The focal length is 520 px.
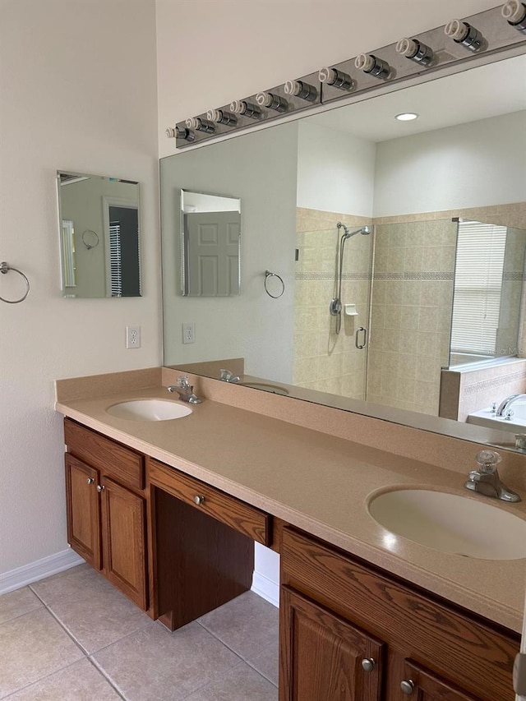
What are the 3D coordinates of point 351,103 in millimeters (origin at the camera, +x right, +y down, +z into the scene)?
(292, -818, 1724)

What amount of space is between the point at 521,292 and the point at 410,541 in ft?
2.36

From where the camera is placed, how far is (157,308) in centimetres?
262

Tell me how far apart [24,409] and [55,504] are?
49 cm

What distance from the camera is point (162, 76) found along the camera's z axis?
246 centimetres

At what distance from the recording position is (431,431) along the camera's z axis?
5.30 feet

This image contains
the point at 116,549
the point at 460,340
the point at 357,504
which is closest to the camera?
the point at 357,504

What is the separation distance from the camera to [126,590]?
80.9 inches

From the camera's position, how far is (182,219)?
253 centimetres

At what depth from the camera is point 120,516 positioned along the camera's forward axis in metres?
2.04

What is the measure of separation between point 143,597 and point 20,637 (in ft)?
1.71

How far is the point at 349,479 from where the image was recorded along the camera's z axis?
147 cm

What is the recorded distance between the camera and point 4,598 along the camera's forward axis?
2246 mm

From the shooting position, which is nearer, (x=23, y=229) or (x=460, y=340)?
(x=460, y=340)

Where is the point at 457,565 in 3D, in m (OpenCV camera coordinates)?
(0.39, 0.43, 1.04)

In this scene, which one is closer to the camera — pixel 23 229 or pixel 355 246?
pixel 355 246

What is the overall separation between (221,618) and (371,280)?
4.94 ft

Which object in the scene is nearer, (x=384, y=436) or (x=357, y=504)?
(x=357, y=504)

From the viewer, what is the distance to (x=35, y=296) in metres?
2.20

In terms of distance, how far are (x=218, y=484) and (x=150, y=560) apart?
0.64 m

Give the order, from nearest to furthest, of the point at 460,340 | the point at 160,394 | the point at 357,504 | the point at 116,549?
the point at 357,504, the point at 460,340, the point at 116,549, the point at 160,394

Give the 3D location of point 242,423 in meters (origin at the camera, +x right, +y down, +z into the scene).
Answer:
(-0.08, 0.29, 2.04)

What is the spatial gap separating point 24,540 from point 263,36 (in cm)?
231
